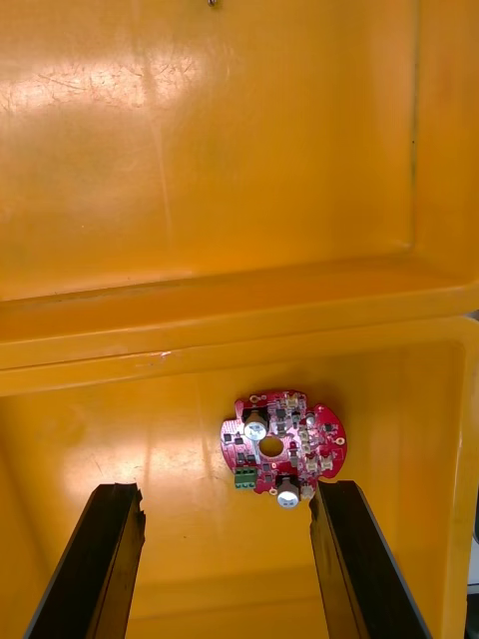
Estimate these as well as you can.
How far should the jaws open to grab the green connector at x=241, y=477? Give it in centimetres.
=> 1.6 centimetres
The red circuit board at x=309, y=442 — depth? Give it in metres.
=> 0.280 metres
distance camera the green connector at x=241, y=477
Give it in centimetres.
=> 29.0 centimetres
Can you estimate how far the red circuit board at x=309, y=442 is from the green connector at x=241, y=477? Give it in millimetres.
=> 57 millimetres
